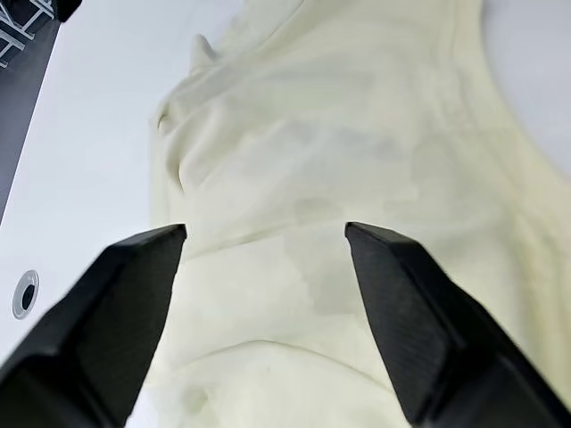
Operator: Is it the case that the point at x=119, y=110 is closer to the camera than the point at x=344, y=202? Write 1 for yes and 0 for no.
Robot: 0
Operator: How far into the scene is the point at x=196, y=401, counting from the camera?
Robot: ~7.9 inches
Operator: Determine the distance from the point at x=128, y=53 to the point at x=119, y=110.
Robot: ~4.2 inches
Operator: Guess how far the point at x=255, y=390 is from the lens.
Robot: ~7.2 inches
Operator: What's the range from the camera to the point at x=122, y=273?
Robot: ~2.5 inches
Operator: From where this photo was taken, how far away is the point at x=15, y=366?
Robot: ~1.7 inches
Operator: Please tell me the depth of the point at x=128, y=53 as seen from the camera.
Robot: ~15.8 inches
